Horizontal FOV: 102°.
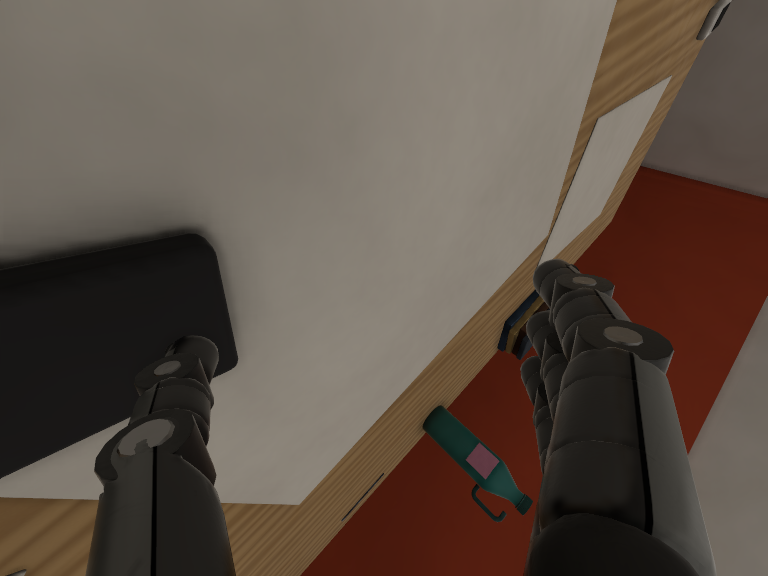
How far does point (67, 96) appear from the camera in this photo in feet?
0.399

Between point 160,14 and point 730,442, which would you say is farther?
point 730,442

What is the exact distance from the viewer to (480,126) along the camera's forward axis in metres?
0.317

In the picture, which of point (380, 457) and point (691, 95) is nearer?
point (380, 457)

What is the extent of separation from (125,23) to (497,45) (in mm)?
275

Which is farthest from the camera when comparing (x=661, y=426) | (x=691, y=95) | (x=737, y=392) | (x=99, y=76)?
(x=691, y=95)

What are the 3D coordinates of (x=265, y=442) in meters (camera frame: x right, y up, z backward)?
(-0.130, -0.170, -0.341)

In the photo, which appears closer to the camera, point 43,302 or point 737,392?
point 43,302

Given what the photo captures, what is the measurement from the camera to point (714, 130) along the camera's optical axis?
1748 mm

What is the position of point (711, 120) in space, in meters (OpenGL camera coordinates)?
(1.827, 0.934, -1.732)

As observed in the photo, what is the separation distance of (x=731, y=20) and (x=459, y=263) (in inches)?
87.79

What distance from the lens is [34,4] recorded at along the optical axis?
0.106 m

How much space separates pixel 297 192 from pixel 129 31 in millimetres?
105

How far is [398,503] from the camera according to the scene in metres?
1.171

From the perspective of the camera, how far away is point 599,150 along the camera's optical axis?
0.643 m

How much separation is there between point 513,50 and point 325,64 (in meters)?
0.212

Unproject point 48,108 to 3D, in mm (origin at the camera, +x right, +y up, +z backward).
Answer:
(-129, 69, -120)

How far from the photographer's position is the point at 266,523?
1.509 ft

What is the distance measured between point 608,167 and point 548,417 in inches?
35.11

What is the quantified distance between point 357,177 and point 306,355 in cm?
17.9

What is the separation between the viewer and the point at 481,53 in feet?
0.869

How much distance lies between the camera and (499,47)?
0.907ft

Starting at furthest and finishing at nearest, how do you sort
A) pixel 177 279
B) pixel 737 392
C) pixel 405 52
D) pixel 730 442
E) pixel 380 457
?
pixel 737 392 > pixel 730 442 > pixel 380 457 > pixel 405 52 > pixel 177 279
